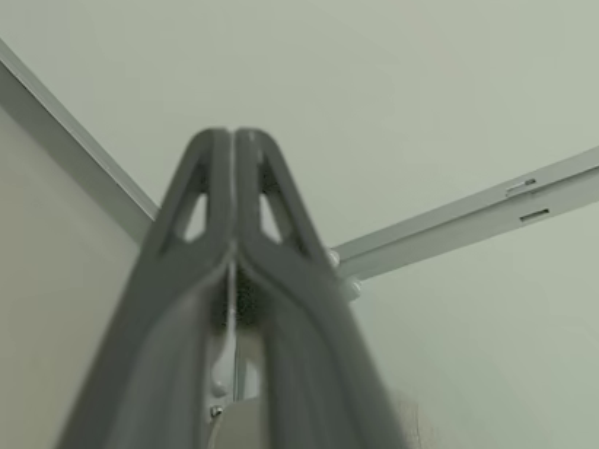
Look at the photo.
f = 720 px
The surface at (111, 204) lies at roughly 89 centimeters from the camera.
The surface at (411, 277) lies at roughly 97 centimeters from the camera.
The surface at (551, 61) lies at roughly 74 centimeters from the camera.
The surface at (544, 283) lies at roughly 97 centimeters from the camera.
